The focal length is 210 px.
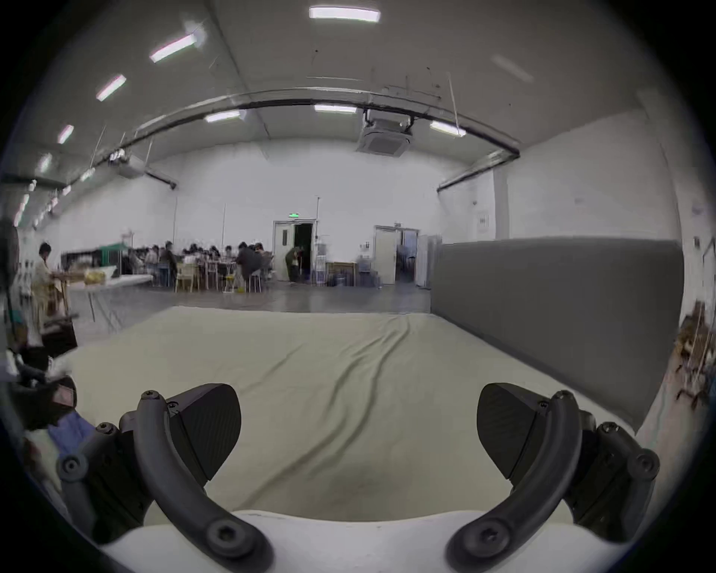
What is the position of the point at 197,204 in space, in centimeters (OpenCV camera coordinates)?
(-618.5, -319.1, 625.9)

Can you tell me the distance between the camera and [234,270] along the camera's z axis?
4.894 m

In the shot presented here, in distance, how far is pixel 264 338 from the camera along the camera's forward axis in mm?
895

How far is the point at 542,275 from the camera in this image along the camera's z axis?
592 millimetres

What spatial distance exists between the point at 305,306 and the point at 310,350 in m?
3.256

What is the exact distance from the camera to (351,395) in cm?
53.6

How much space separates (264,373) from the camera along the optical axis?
0.607 m

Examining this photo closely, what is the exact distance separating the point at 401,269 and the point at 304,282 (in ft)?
12.626

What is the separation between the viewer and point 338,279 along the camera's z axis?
263.64 inches

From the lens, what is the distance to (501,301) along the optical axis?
816mm

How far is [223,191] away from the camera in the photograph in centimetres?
639.1

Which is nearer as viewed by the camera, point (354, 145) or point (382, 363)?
point (382, 363)

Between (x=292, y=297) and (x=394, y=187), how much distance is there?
554.0cm

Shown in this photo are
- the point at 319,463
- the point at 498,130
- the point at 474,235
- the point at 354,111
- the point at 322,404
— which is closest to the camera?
the point at 319,463

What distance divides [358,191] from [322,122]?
2.817m

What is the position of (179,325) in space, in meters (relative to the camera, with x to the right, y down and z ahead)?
(-0.979, 0.212, 0.888)

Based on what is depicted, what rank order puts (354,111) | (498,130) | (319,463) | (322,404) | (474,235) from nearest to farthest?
(319,463), (322,404), (498,130), (354,111), (474,235)

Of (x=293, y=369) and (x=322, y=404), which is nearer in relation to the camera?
(x=322, y=404)

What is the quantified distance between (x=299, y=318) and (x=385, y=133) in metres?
3.843

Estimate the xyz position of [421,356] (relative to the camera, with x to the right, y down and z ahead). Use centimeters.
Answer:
(25.4, 27.7, 79.5)

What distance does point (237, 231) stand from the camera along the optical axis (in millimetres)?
6713

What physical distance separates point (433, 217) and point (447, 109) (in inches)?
181.01

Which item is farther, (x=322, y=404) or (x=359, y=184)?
(x=359, y=184)
